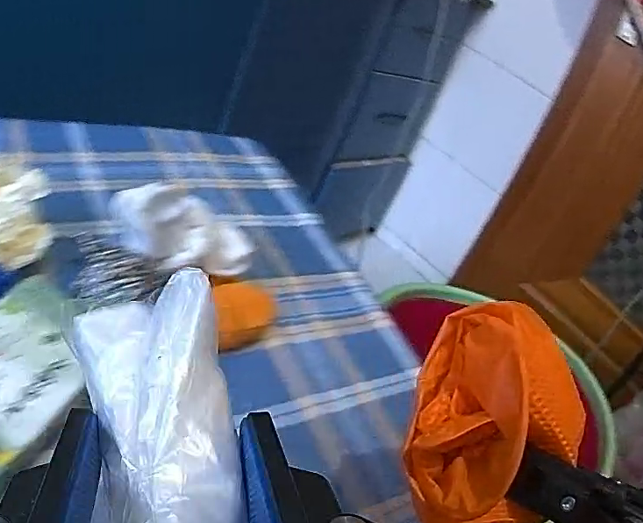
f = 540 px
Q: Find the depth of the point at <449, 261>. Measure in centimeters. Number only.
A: 157.1
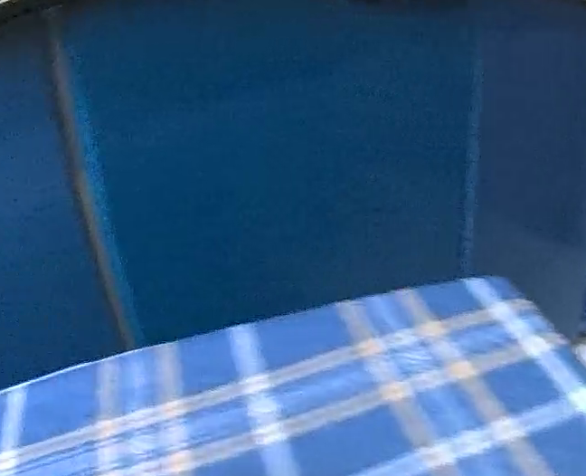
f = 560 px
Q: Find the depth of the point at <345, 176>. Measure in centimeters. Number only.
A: 62.6
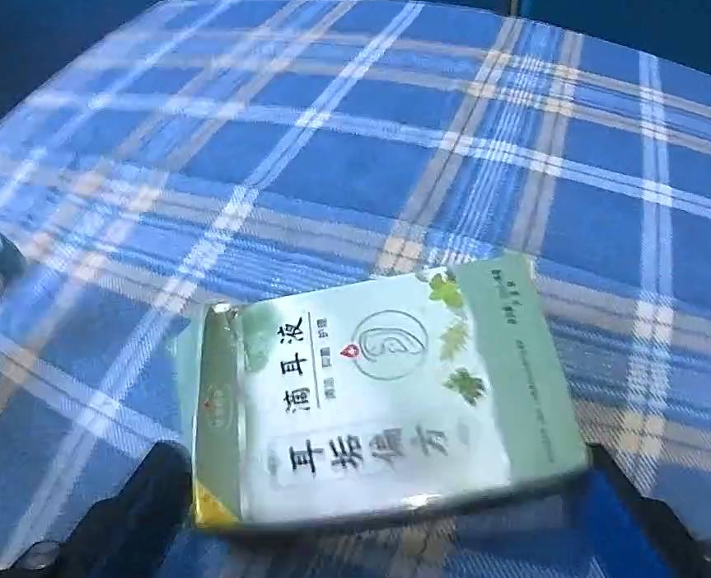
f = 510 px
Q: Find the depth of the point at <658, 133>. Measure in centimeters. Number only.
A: 19.9
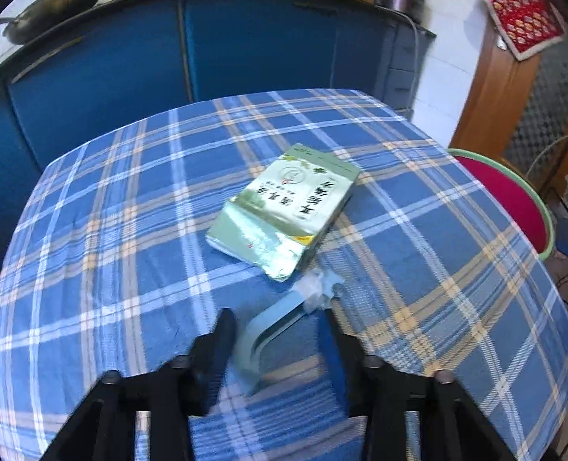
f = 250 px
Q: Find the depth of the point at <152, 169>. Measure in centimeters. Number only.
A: 21.3
